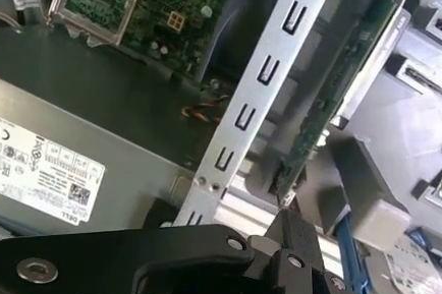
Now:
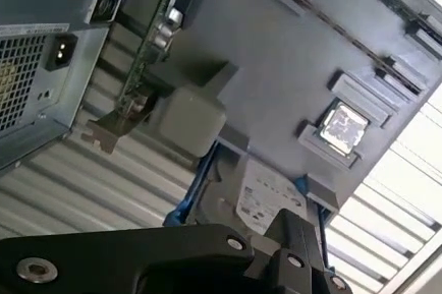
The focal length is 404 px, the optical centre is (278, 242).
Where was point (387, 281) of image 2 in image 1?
out of view
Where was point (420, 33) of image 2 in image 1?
out of view
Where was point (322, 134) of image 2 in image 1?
[440, 193]
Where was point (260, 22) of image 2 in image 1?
[385, 102]
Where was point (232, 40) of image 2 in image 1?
[359, 119]
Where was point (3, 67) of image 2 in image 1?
hidden
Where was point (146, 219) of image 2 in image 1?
hidden
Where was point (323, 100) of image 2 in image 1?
[440, 162]
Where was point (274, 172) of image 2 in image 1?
hidden
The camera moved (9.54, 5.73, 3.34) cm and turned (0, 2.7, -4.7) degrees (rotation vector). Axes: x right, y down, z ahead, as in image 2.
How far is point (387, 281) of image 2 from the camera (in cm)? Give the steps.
Same point in image 1: out of view, so can't triangulate
Depth ≈ 43.6 cm
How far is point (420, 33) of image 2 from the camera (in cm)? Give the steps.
Same point in image 1: out of view, so can't triangulate
Depth ≈ 28.4 cm
